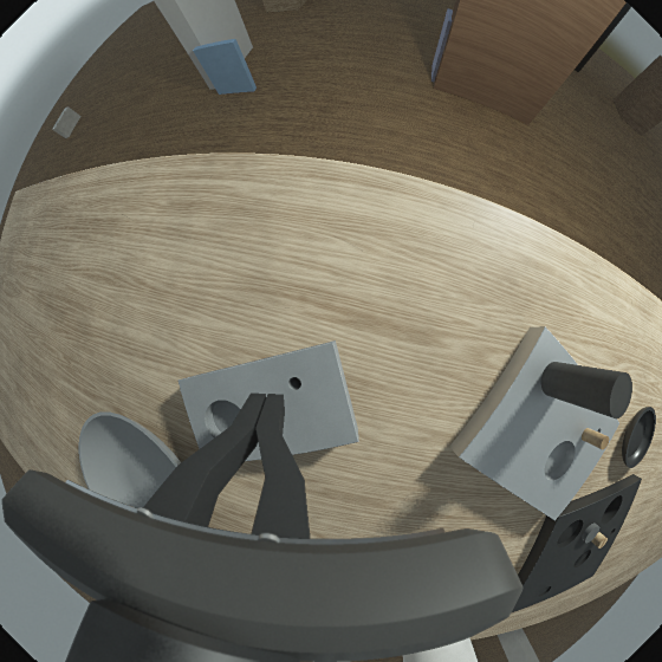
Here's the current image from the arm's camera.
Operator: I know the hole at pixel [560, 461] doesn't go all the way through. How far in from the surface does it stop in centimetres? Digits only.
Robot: 1.2
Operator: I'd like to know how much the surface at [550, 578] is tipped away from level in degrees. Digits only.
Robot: 0
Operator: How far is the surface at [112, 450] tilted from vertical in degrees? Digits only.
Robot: 60
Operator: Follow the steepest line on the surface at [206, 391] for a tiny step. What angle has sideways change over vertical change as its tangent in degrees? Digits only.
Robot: 90
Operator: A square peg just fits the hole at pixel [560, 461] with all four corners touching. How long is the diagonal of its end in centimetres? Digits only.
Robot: 3.5
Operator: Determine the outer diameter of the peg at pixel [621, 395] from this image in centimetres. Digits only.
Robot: 2.5
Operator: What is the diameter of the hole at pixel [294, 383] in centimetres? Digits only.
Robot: 0.8
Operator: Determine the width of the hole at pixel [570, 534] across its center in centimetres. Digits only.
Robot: 3.6
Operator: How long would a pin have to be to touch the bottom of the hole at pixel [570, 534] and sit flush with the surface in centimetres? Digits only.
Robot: 0.7
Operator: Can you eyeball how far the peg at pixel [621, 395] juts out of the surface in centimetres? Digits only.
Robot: 6.6
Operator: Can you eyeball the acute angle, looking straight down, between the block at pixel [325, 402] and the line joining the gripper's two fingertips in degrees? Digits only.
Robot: 15
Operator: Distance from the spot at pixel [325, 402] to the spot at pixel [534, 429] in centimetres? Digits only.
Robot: 15.1
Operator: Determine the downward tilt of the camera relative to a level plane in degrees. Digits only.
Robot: 86
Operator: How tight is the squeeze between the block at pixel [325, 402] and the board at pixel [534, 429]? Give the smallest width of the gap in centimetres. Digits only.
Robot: 6.9
